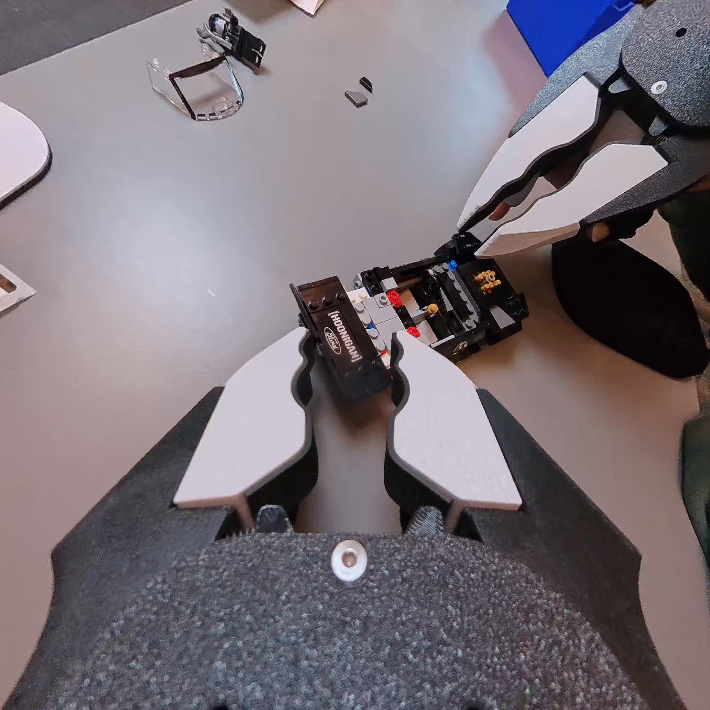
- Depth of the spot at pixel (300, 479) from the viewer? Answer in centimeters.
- 7 centimeters
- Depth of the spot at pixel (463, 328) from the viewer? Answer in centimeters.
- 18 centimeters
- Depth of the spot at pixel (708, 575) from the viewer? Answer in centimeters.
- 22 centimeters
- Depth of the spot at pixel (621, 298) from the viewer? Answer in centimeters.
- 27 centimeters
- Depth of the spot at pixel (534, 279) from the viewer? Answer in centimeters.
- 27 centimeters
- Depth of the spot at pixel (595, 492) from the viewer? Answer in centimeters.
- 21 centimeters
